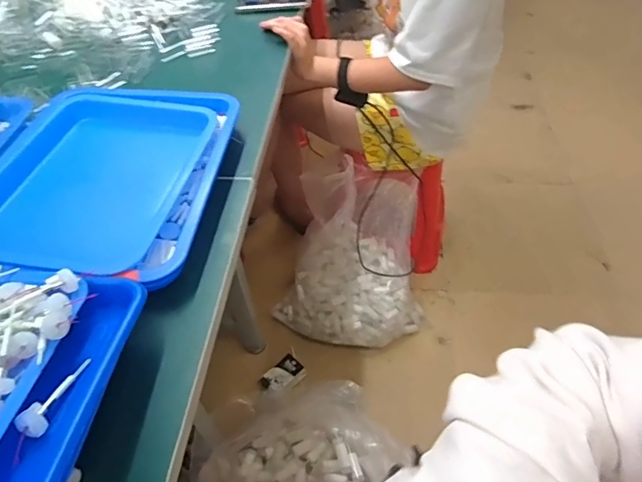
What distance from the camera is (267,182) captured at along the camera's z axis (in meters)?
1.361

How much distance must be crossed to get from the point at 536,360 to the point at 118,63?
0.789 meters

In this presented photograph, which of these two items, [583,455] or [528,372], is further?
[528,372]

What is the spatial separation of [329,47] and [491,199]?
1228 millimetres

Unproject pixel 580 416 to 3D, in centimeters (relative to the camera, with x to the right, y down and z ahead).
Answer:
(14.2, 9.6, 23.8)

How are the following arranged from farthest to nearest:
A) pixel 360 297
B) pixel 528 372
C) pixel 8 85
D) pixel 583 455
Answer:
pixel 360 297 > pixel 8 85 > pixel 528 372 > pixel 583 455

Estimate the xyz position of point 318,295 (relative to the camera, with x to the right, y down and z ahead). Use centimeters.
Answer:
(-0.5, 14.2, 117.9)

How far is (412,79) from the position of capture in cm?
81.3

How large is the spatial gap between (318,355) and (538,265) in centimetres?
121.9

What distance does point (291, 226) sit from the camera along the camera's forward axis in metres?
1.427

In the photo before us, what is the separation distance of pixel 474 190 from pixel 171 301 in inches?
70.18

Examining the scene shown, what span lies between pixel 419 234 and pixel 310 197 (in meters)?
0.336

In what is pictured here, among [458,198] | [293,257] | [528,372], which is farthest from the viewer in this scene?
[458,198]

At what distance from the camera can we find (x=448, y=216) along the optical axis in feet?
6.799

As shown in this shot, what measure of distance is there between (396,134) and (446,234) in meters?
1.184

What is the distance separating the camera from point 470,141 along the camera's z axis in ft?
6.457

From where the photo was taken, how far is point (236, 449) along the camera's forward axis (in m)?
0.759

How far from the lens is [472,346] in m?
1.204

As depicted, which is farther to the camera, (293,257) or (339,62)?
(293,257)

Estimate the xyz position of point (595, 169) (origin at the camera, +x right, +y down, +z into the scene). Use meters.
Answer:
(1.260, -0.325, 2.006)

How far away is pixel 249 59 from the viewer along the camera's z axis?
2.794 feet

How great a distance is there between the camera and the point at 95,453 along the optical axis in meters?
0.414

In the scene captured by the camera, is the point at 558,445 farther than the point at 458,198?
No
